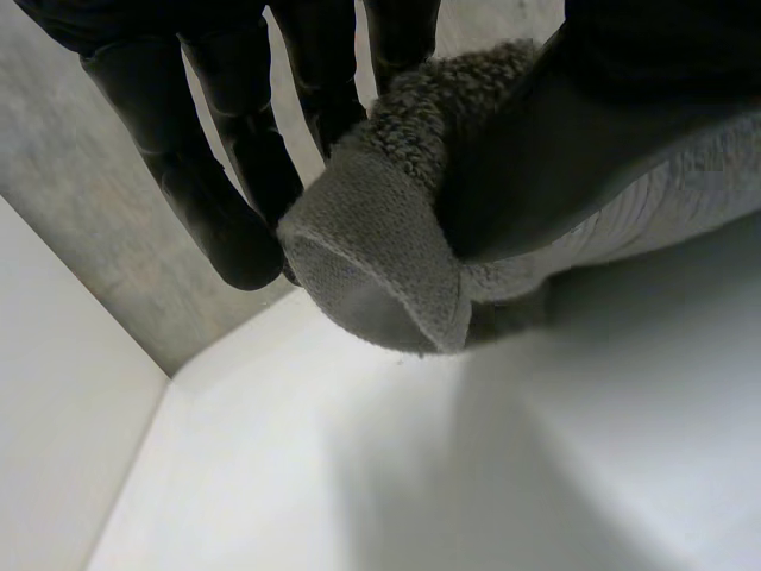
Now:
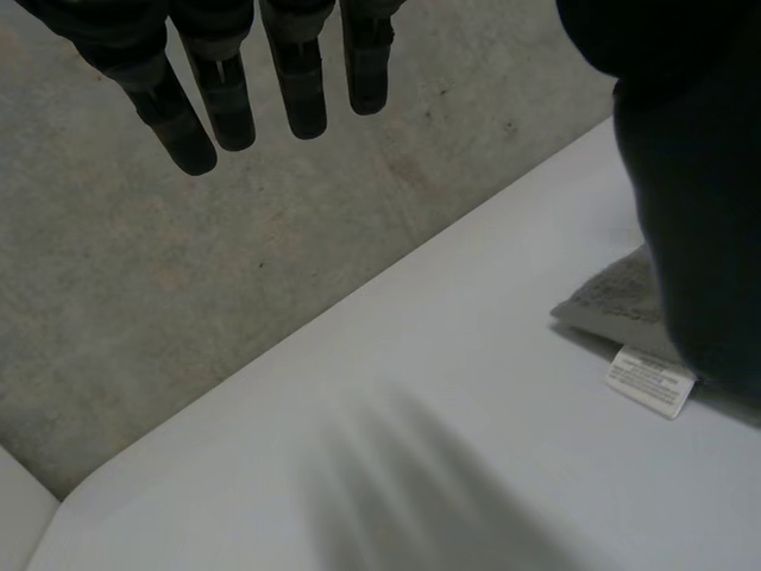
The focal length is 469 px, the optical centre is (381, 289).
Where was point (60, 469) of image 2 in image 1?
[168, 350]
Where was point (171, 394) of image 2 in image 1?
[261, 290]
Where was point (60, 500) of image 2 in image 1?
[169, 376]
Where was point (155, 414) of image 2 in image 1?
[247, 308]
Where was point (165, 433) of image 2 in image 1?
[258, 323]
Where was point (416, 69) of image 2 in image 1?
out of view
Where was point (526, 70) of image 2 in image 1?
out of view
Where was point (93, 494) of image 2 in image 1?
[198, 370]
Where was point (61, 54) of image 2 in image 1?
out of view
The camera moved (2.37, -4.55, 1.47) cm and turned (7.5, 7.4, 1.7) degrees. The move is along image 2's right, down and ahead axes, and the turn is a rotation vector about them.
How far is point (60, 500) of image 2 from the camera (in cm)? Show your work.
Same point in image 1: (169, 376)
Lens distortion: small
Without the rotation = (169, 376) rotated by (-7.5, -7.4, -1.7) degrees = (85, 458)
Disparity in y = 458 − 500 = -42 px
Pixels from centre = 458 − 289 = 169 px
Depth = (focal length × move down − pixels from centre × move ahead) / disparity = (469 × (-4.55) − 169 × 1.47) / (-42) = (-2133.95 − 248.43) / (-42) = -2382.38 / (-42) = 56.7 cm
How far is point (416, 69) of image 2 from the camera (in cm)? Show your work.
Same point in image 1: out of view, so can't triangulate
Depth ≈ 64.3 cm
